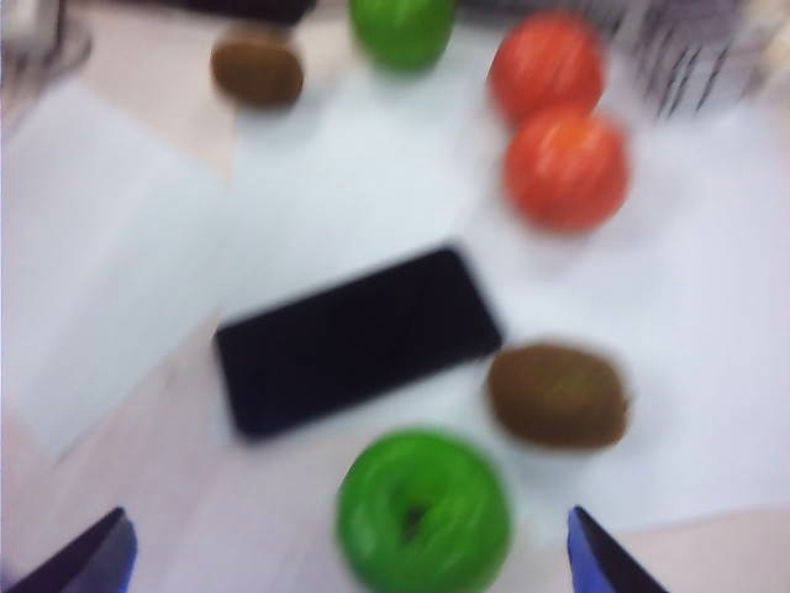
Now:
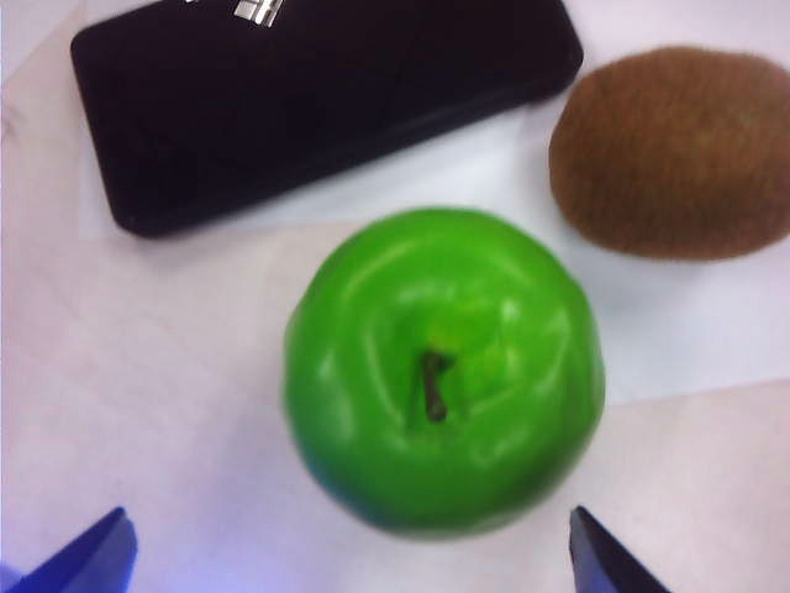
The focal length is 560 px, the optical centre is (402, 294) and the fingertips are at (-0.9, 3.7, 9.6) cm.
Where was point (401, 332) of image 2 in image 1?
[398, 494]
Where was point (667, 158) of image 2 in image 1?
[537, 401]
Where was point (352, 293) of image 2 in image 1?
[372, 474]
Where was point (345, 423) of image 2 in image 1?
[368, 542]
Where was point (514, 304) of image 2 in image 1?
[453, 482]
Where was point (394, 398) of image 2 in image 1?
[393, 529]
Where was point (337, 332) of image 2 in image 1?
[364, 495]
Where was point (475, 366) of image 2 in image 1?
[434, 514]
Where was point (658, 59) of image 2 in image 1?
[531, 351]
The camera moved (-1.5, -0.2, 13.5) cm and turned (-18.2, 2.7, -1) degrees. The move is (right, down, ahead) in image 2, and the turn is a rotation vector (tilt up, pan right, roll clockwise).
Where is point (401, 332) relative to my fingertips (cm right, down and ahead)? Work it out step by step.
In image 1: (398, 494)
Lens distortion: small, but the shift is too small to rely on once the turn is undone
Estimated depth ≈ 12.1 cm
Right of the camera = (x − centre x) × depth ÷ focal length = (401 − 402) × 12.1 ÷ 560 = 0.0 cm
Down from the camera = (y − centre y) × depth ÷ focal length = (332 − 294) × 12.1 ÷ 560 = 0.8 cm
Offset = (right, down, depth) − fingertips = (0.0, 0.8, 12.1) − (-0.9, 3.7, 9.6) = (0.9, -2.9, 2.5) cm
Between the fingers? no
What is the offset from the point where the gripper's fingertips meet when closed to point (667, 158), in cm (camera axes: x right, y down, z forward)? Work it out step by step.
In image 1: (537, 401)
Lens distortion: small
Without the rotation = (537, 401) rotated by (18.2, -2.7, 1) degrees = (508, 223)
Parallax in x = 508 − 667 = -159 px
Pixels from centre = 508 − 402 = 106 px
Depth = (focal length × move right − pixels from centre × move ahead) ÷ parallax = (560 × (-1.5) − 106 × 13.5) ÷ (-159) = (-840 − 1431) ÷ (-159) = -2271 ÷ (-159) = 14.3 cm
Right of the camera = (x − centre x) × depth ÷ focal length = (667 − 402) × 14.3 ÷ 560 = 6.8 cm
Down from the camera = (y − centre y) × depth ÷ focal length = (158 − 294) × 14.3 ÷ 560 = -3.5 cm
Offset = (right, down, depth) − fingertips = (6.8, -3.5, 14.3) − (-0.9, 3.7, 9.6) = (7.7, -7.2, 4.7) cm
Between the fingers? no
